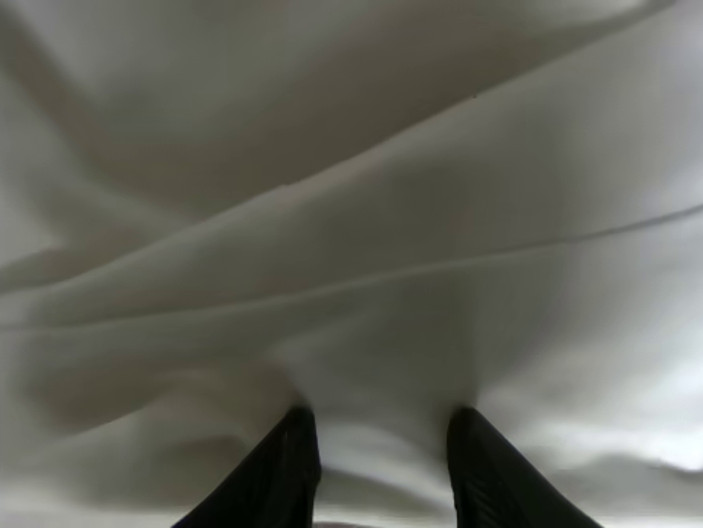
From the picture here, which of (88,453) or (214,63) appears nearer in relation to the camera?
(214,63)

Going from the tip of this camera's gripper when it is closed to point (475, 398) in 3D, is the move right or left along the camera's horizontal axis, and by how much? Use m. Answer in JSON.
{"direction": "right", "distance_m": 0.020}

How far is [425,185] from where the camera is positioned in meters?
0.083

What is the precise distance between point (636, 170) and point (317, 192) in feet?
0.185

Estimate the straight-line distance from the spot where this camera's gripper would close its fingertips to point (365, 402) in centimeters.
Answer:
0.7

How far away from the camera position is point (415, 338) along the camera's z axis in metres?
0.092

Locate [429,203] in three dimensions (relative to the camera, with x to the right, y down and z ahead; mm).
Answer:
(14, -11, 84)

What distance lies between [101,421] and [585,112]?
112 mm

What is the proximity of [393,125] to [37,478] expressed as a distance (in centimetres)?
10.6

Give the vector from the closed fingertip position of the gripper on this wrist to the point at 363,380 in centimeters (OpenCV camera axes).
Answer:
(-0.3, -1.1, 0.0)

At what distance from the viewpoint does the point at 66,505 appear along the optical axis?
109 mm

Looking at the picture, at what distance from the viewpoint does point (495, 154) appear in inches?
3.15

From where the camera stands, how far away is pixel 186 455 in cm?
10.3

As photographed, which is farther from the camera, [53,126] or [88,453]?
[88,453]

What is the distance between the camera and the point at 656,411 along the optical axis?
9.6 centimetres

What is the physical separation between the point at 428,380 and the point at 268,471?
38 millimetres

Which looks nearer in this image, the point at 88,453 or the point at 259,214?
the point at 259,214

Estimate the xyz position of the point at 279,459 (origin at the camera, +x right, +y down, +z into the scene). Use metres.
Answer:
(-0.011, 0.029, 0.072)

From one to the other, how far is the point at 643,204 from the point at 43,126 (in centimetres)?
10.5

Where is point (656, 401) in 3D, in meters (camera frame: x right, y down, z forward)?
(0.065, 0.029, 0.096)

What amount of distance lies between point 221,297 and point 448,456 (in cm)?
5.5

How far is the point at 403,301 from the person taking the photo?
91mm

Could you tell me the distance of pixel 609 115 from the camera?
0.078 metres

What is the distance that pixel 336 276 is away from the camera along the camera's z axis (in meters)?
0.090
